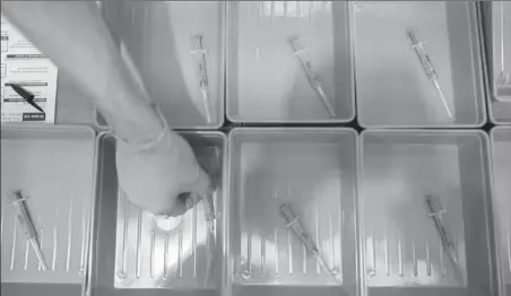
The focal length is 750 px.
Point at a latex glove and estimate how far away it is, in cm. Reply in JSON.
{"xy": [161, 174], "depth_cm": 83.6}
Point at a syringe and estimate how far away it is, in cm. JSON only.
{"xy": [429, 67], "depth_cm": 98.7}
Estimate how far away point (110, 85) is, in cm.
71.4
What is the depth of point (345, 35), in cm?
98.6
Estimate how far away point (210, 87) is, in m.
0.995
